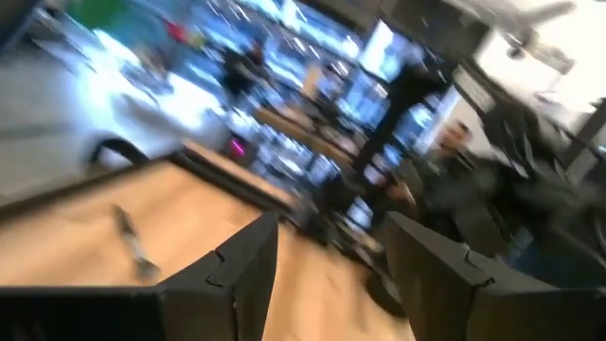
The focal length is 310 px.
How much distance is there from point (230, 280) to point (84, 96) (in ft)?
11.340

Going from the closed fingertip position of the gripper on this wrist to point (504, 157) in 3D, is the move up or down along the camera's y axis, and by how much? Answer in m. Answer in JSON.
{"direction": "up", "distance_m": 0.037}

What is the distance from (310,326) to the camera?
1.430ft

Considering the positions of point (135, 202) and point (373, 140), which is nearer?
point (135, 202)

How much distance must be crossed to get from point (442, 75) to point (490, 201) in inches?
10.00

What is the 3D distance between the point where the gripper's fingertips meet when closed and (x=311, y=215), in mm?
582

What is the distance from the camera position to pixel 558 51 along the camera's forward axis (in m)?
3.454

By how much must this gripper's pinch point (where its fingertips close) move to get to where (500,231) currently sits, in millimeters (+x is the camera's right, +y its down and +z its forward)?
(207, 46, 228)

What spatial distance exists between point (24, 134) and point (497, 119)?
2526 mm

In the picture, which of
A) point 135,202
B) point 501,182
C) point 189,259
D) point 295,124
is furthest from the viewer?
point 295,124

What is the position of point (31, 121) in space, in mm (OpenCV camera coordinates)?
(-1852, -350, 2058)

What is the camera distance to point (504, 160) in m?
0.355

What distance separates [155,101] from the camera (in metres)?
3.543

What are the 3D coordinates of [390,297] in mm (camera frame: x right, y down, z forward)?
(159, 231, 568)

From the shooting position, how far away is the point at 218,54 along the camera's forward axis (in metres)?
3.726

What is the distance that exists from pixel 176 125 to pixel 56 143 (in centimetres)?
131.3

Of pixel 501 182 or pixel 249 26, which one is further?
pixel 249 26

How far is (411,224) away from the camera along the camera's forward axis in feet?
0.309

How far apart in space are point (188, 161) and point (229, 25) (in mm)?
4016

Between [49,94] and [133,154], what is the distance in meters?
2.715

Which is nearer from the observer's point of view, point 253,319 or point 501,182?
point 253,319

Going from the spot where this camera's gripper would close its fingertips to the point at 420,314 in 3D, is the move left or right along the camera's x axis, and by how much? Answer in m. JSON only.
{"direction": "right", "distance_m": 0.020}

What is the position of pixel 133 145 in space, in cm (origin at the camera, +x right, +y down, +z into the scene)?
(-31.8, -5.2, 56.7)

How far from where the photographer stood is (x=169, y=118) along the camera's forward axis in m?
3.299

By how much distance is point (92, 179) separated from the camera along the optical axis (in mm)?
473

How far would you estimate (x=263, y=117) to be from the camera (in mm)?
1772

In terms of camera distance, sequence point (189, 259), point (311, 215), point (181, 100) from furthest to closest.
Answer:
1. point (181, 100)
2. point (311, 215)
3. point (189, 259)
